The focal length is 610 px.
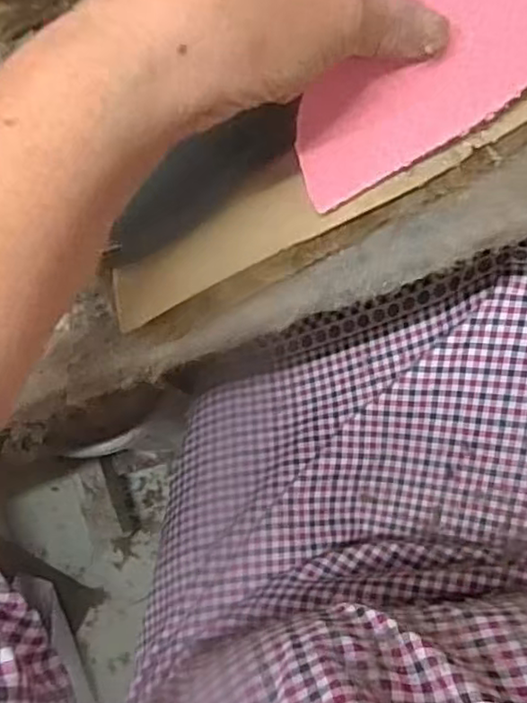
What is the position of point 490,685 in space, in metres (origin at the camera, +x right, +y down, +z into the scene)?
(0.093, 0.137, 0.225)

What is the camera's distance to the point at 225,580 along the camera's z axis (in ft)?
1.455

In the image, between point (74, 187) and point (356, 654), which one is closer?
point (74, 187)

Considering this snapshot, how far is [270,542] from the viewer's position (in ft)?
1.488

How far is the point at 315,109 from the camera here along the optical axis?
268 millimetres

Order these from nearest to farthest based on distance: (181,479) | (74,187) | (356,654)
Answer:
1. (74,187)
2. (356,654)
3. (181,479)

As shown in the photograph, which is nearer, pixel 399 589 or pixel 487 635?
pixel 487 635

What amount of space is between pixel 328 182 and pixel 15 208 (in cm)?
13.9

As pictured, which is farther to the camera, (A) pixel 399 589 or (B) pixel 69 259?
(A) pixel 399 589

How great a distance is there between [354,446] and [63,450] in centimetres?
37.8

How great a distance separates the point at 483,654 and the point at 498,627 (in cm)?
1.8

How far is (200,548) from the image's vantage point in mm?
490

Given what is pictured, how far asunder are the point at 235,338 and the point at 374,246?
81 millimetres

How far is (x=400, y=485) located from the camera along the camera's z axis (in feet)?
1.570

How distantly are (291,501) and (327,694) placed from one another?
0.247 meters

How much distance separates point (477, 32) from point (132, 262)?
173 millimetres

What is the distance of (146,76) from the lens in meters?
0.191

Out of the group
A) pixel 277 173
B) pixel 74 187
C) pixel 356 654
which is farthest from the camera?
pixel 277 173

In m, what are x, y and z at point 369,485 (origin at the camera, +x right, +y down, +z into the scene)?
(0.088, 0.111, 0.487)

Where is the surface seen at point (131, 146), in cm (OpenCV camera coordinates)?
(-3.8, -5.9, 19.8)

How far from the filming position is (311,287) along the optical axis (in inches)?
12.00

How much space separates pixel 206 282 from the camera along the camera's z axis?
30.5 cm

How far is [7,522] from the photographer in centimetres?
109.8
